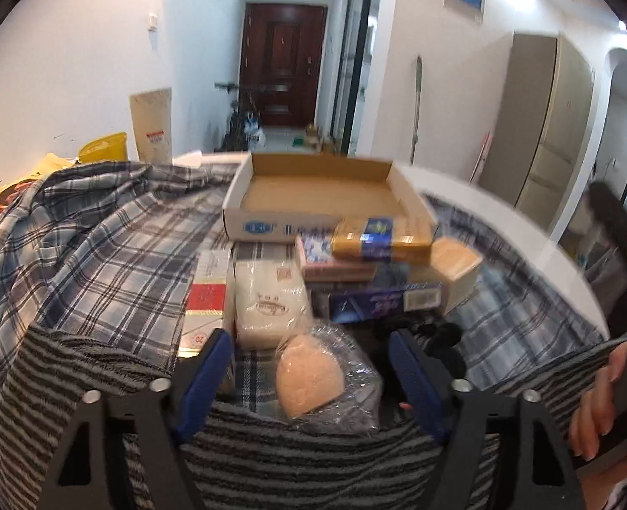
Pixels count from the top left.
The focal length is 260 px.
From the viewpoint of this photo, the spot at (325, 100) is 317 cm away.
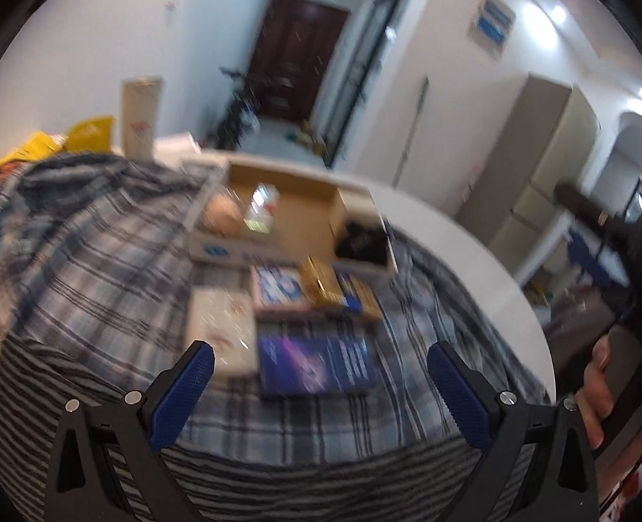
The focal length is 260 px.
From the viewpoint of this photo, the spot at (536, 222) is 135 cm away.
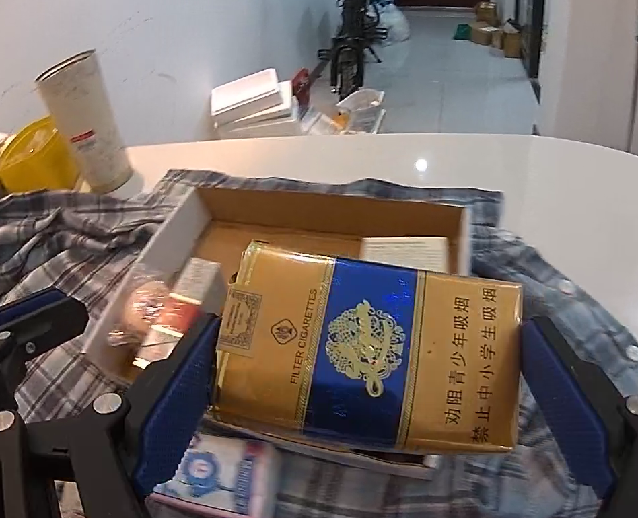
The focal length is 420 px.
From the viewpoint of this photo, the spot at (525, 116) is 180 cm away.
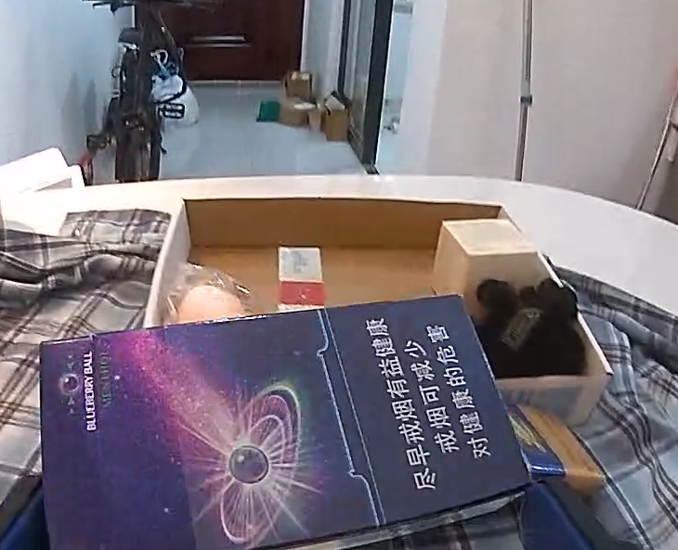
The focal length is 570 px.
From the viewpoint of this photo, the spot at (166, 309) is 30 cm away.
